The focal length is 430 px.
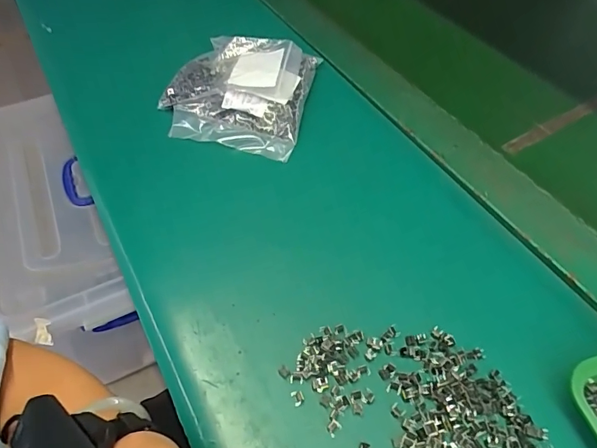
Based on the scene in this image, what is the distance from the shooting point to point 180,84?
45.3cm

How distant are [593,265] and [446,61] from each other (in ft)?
3.06

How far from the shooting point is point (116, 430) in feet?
0.81

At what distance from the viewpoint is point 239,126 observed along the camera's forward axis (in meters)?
0.44

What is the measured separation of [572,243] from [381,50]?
0.83m

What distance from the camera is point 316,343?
0.31 m

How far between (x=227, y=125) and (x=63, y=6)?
0.62 meters

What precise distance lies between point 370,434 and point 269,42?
399mm

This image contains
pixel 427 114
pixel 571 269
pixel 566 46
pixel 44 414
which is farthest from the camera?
pixel 566 46

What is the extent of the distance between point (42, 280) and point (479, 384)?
2.351ft

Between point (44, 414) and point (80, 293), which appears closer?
point (44, 414)

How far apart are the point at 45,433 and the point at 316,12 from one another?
0.72 m

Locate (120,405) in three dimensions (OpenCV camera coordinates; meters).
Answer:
(-0.117, 0.119, 0.280)

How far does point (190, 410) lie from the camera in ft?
0.93

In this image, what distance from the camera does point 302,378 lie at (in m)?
0.30

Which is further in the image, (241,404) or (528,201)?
(528,201)

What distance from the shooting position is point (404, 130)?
1.470 ft

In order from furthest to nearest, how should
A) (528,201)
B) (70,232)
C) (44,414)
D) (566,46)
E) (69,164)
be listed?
(566,46) → (69,164) → (70,232) → (528,201) → (44,414)

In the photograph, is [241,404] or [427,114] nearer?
[241,404]

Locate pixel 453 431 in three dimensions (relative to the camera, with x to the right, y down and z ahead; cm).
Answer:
(9.7, 13.1, 27.9)

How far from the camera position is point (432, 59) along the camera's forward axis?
1.16 metres

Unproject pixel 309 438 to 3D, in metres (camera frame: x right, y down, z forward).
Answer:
(0.006, 0.136, 0.276)

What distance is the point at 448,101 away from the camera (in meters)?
1.25
